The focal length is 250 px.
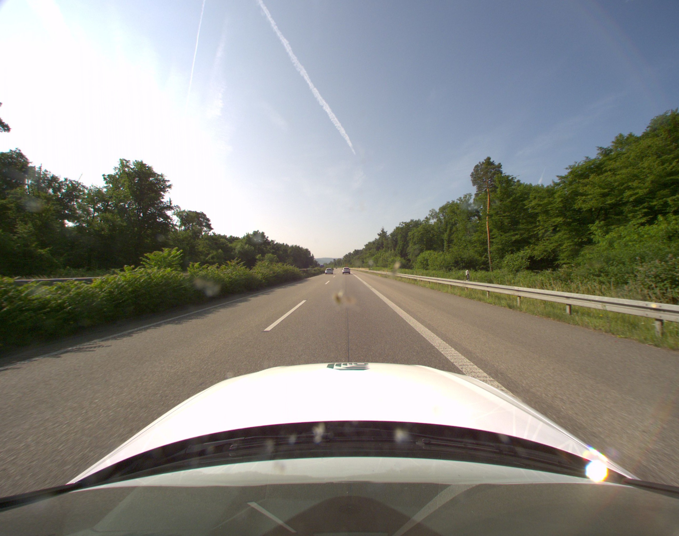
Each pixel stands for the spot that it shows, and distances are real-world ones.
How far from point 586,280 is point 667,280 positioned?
2.88 m

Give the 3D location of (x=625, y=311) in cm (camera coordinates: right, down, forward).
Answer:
(608, 97, 549)

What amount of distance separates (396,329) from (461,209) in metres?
52.8

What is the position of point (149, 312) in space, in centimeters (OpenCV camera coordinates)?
(-651, 152, 849)

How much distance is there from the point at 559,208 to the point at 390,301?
1246 inches

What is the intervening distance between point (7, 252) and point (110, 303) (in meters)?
32.4

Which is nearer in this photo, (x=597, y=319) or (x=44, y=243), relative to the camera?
(x=597, y=319)

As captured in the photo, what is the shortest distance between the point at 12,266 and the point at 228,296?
29.4 m

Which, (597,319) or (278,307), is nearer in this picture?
(597,319)

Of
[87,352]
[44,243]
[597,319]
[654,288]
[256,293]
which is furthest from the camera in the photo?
[44,243]

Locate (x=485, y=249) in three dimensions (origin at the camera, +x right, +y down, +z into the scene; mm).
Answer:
(26098, -3165, 46958)

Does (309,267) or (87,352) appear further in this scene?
(309,267)

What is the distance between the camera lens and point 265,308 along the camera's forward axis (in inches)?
380

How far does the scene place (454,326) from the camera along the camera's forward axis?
250 inches

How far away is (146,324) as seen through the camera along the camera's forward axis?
287 inches

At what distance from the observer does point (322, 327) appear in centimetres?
646

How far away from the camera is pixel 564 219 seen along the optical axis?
2755cm

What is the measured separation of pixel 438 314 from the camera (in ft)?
26.0

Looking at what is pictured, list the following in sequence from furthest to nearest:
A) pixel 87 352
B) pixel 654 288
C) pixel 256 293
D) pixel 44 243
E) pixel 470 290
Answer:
pixel 44 243 → pixel 256 293 → pixel 470 290 → pixel 654 288 → pixel 87 352

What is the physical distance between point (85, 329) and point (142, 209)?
48.4 meters

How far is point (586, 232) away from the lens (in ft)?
92.1

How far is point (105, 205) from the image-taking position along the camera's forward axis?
151 ft

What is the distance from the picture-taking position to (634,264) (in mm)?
8981
